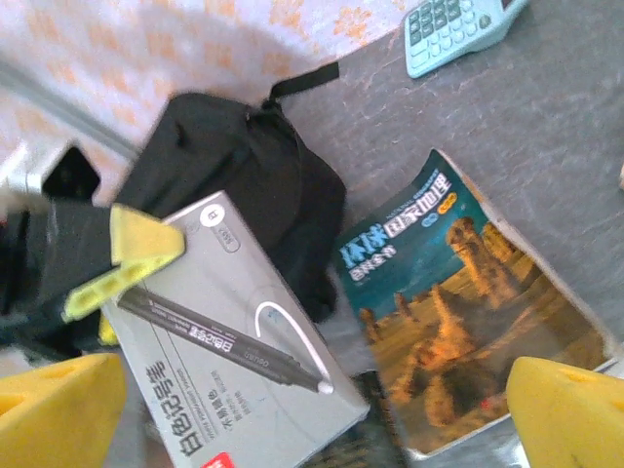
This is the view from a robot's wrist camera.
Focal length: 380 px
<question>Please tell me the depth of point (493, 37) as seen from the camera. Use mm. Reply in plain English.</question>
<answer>From the viewpoint of this photo, point (493, 37) is 409 millimetres away.</answer>
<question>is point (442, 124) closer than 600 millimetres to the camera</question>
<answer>Yes.</answer>
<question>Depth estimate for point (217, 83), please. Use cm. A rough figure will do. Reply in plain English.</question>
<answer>Point (217, 83) is at a depth of 67 centimetres.</answer>
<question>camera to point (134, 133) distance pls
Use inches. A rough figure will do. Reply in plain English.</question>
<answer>Point (134, 133) appears at a camera distance of 32 inches.</answer>
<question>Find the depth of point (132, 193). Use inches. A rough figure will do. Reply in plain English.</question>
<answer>The distance between the lens and point (132, 193) is 22 inches.</answer>
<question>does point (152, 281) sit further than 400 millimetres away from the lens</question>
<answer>No.</answer>
